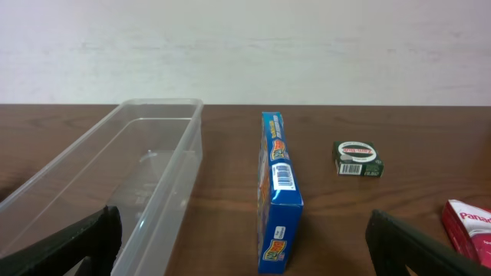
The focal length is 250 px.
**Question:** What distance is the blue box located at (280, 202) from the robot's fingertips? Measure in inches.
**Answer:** 4.4 inches.

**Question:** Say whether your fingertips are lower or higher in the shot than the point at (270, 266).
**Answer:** Higher.

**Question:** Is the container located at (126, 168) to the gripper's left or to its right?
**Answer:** Left.

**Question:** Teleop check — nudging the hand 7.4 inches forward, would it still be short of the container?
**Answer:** Yes.

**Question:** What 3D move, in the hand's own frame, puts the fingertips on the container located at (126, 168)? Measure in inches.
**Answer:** Left by 7.3 inches, down by 5.4 inches, forward by 10.4 inches.

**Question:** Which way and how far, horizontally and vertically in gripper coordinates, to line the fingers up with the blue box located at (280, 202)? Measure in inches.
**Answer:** Right by 1.2 inches, down by 2.4 inches.

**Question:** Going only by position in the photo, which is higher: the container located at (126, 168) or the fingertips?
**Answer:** The container located at (126, 168).

